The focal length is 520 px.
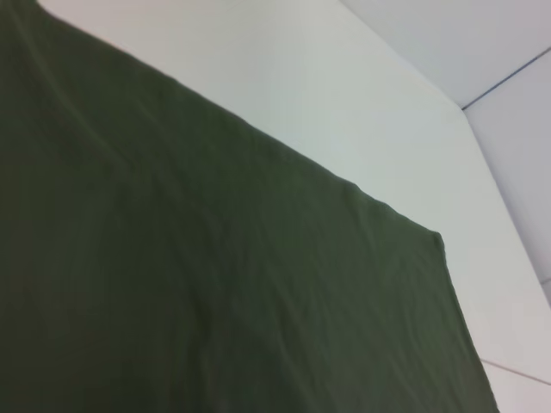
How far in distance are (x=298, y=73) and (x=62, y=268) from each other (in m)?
0.401

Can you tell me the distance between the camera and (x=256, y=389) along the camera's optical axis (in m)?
0.319

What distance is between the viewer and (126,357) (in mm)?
273

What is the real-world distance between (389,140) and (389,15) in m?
0.291

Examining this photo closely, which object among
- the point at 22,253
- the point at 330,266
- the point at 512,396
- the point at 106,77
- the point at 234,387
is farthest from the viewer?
the point at 512,396

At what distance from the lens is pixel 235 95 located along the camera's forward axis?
1.585ft

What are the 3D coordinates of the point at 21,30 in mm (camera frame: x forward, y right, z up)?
(334, -156, 113)

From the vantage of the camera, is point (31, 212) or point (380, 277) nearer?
point (31, 212)

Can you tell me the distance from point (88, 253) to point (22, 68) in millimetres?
124

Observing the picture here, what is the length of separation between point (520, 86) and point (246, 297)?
82.5 cm

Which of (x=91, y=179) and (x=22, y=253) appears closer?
(x=22, y=253)

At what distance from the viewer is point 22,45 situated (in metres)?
0.328

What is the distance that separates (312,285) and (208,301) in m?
0.111

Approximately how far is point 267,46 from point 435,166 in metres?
0.321

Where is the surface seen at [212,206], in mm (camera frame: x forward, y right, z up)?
(377, -41, 3)

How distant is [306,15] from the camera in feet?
2.329

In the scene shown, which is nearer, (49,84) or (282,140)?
(49,84)

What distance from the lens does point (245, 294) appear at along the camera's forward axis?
1.159ft

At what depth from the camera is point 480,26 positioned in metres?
0.898

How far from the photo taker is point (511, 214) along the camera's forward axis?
92.3cm

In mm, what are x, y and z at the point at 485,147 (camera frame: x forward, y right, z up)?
(992, 405, 118)

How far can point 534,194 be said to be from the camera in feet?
2.970

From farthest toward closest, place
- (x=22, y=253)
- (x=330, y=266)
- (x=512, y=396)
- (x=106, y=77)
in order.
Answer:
(x=512, y=396), (x=330, y=266), (x=106, y=77), (x=22, y=253)
